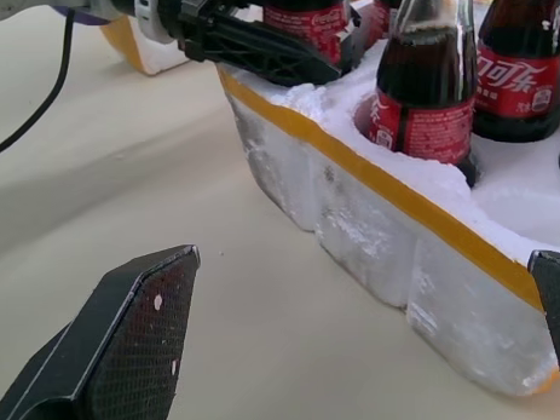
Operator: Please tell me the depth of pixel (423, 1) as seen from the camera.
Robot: Depth: 0.195 meters.
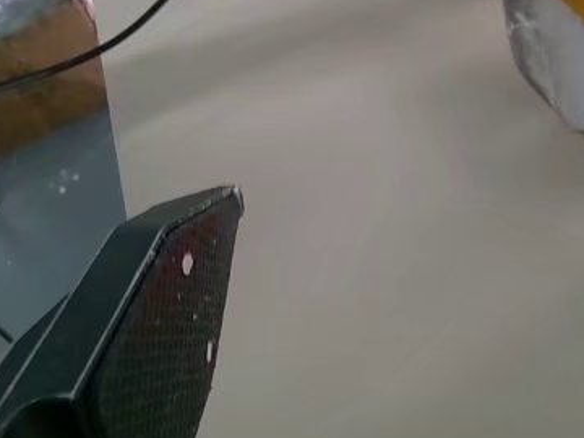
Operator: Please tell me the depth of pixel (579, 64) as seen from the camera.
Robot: Depth: 0.277 meters.
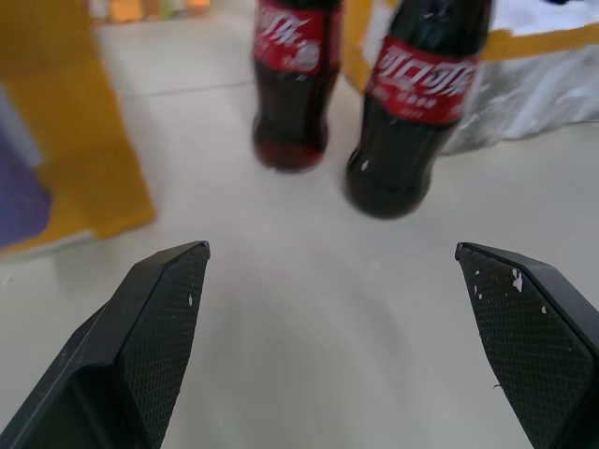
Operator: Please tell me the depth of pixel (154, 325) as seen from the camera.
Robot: Depth: 0.067 meters.
